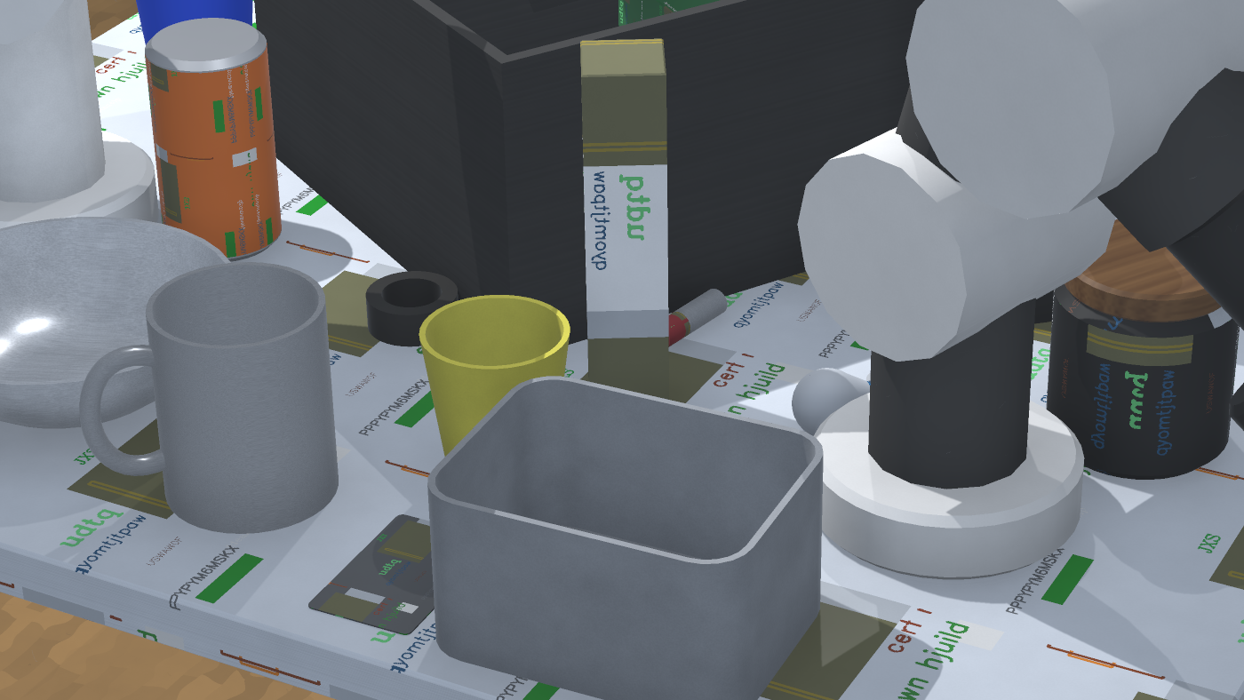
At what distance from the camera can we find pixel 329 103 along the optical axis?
5.537ft

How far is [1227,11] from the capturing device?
1.12m

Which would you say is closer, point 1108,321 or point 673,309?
point 1108,321

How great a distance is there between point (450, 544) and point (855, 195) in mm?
235

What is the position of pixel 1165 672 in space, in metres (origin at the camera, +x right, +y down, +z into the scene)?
(0.239, 0.142, 1.321)

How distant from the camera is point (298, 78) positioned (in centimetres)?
171.8

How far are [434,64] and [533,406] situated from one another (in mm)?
242

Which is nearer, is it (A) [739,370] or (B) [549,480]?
(B) [549,480]

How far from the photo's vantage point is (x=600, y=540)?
1269 millimetres

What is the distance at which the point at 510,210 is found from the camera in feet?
5.00

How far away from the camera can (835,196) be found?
1.34m

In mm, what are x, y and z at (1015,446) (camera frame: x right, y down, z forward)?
(182, 45, 1394)

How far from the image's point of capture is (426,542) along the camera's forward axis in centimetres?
141.9

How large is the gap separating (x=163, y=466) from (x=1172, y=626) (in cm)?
47.9

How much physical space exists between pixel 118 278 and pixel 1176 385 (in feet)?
1.84

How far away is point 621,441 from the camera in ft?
4.55
